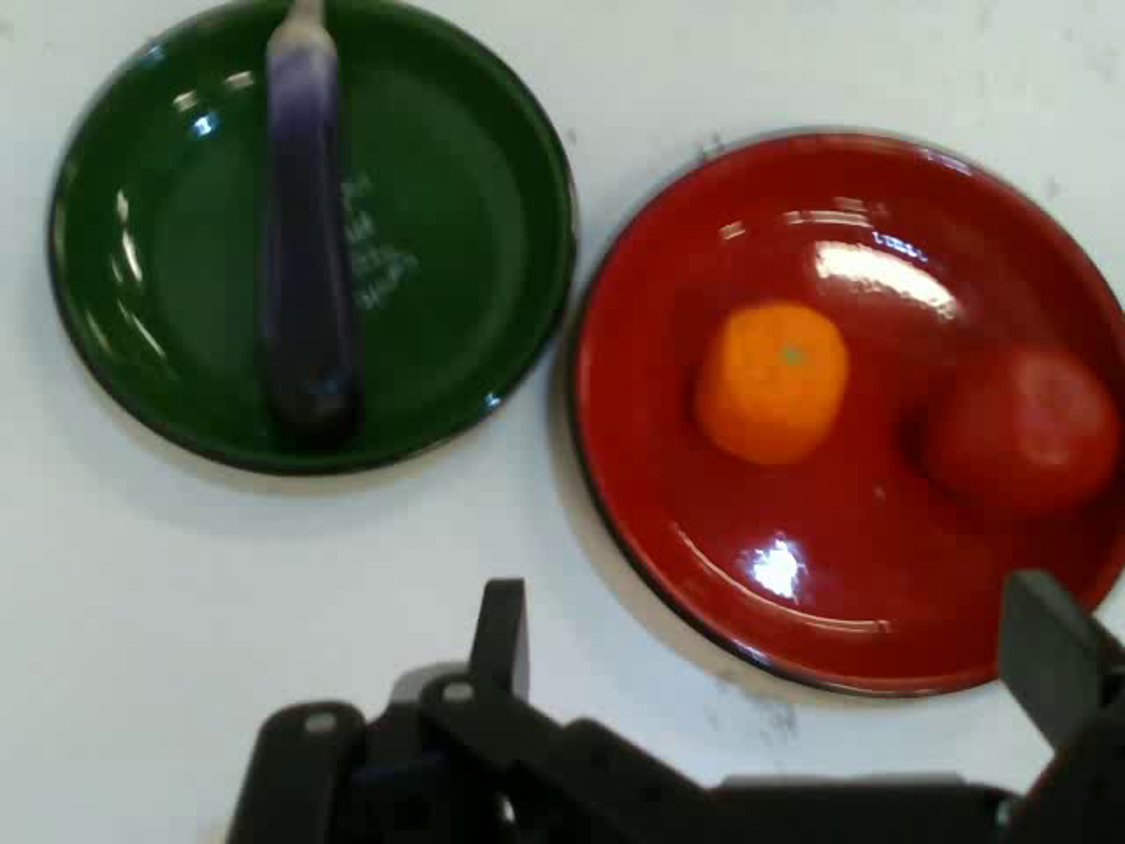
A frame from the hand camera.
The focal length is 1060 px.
A grasp on the orange fruit at (774, 380) requires a jaw opening of about 0.057 m.
Along the camera's viewing axis, the red fruit at (1025, 428) is 0.419 m out.
The z-distance from the camera to the orange fruit at (774, 380) is 0.420 m.
From where the picture was taken, the eggplant is about 0.436 m away.
